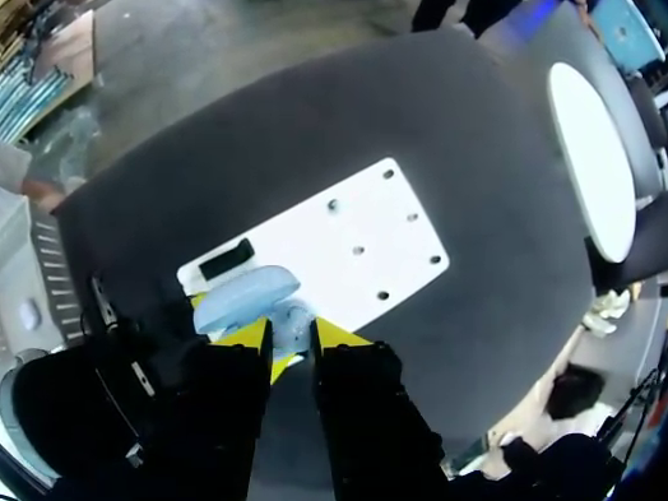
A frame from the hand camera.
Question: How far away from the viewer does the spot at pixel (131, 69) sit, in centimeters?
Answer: 91.6 centimeters

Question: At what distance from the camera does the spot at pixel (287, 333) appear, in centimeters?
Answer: 11.3 centimeters

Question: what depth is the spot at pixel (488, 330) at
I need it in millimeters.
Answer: 343 millimeters

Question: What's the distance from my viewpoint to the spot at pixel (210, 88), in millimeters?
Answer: 993 millimeters

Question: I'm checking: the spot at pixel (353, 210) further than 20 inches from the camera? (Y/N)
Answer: N

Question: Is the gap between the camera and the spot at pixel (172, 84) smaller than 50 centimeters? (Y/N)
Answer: N

